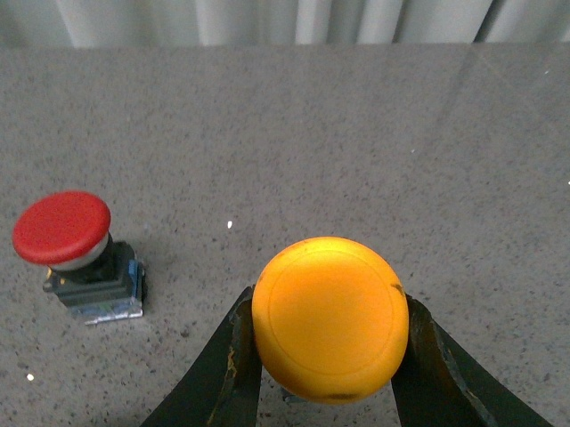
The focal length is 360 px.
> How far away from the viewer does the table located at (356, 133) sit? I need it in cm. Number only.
32.7
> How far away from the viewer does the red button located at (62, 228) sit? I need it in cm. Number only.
14.5
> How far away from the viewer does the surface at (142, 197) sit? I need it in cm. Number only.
25.6
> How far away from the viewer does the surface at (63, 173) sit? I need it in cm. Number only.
26.6
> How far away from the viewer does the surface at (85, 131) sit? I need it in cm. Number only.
30.1
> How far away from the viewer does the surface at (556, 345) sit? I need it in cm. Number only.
20.7
